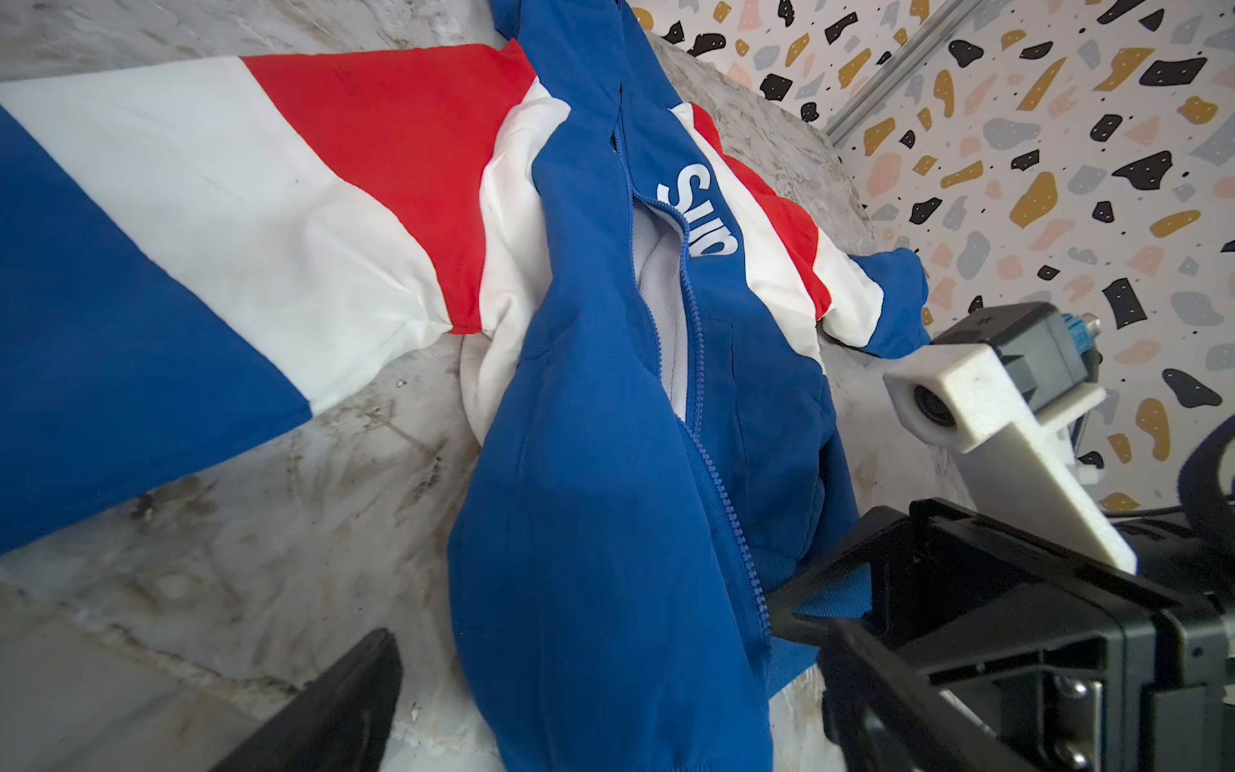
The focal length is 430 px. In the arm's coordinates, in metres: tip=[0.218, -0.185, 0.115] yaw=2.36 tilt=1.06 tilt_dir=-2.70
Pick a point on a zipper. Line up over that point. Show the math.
Zipper: pixel (619, 135)
Going straight down, the gripper lands at: (488, 657)
Offset right in the image ≈ 0.066 m
Offset up in the image ≈ 0.346 m
Image right, in the arm's axes = (cos(yaw), sin(yaw)) = (cos(2.36), sin(2.36)) = (-0.710, 0.704)
Image up, in the arm's axes = (-sin(yaw), cos(yaw)) = (-0.704, -0.710)
Move = offset right · image right + offset up · image up = 0.066 · (-0.710, 0.704) + 0.346 · (-0.704, -0.710) = (-0.290, -0.199) m
Goal = tip + move = (0.218, -0.185) + (-0.290, -0.199) = (-0.072, -0.384) m
Distance to move = √((-0.290)² + (-0.199)²) = 0.352 m
Lined up before moving (within 0.02 m)? 0.352 ≥ 0.02, so no
